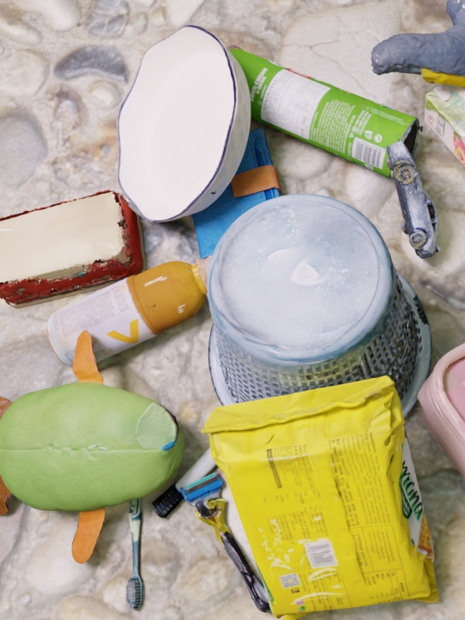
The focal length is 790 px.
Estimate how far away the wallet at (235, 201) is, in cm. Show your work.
Opposite edges: (270, 154), (200, 257)
True span across the line of sight ≈ 13.7 cm
Span in the image = √((270 - 200)² + (257 - 154)²) = 125 px
Distance from the camera = focal length × true span / span in the image = 790 × 13.7 / 125 = 86.6 cm
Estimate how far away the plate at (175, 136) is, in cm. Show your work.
Opposite edges: (219, 39), (142, 218)
True span across the line of sight ≈ 20.8 cm
Span in the image = √((219 - 142)² + (218 - 39)²) = 195 px
Distance from the camera = focal length × true span / span in the image = 790 × 20.8 / 195 = 84.3 cm
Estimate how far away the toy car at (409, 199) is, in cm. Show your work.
Opposite edges: (400, 140), (429, 257)
True span across the line of sight ≈ 11.9 cm
Span in the image = √((429 - 400)² + (257 - 140)²) = 121 px
Distance from the camera = focal length × true span / span in the image = 790 × 11.9 / 121 = 77.7 cm
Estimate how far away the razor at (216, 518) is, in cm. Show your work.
Opposite edges: (186, 485), (270, 611)
True span across the line of sight ≈ 14.6 cm
Span in the image = √((270 - 186)² + (611 - 485)²) = 151 px
Distance from the camera = focal length × true span / span in the image = 790 × 14.6 / 151 = 76.4 cm
